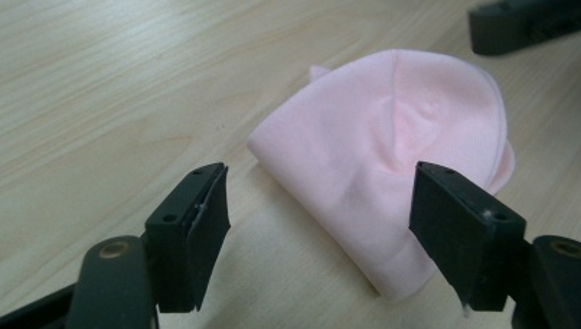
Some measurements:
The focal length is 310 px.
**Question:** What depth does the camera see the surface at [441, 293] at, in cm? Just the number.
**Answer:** 12.0

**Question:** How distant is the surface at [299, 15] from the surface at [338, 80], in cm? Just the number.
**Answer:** 8.5

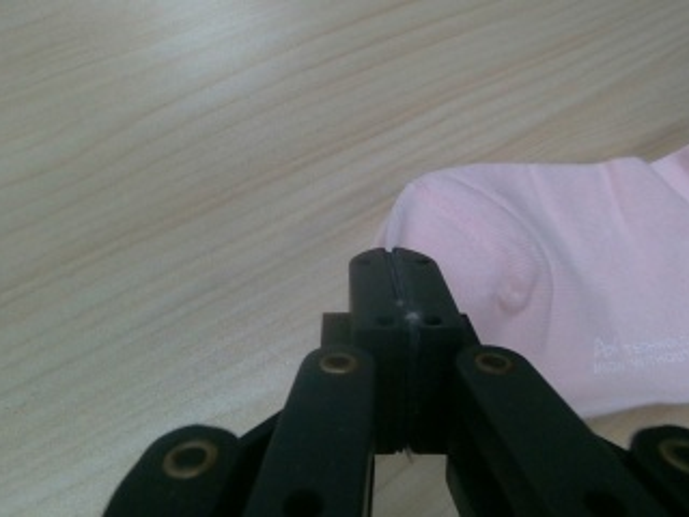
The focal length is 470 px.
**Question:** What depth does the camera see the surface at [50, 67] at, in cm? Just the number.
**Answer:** 16.9

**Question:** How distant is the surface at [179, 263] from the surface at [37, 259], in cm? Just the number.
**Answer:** 4.2

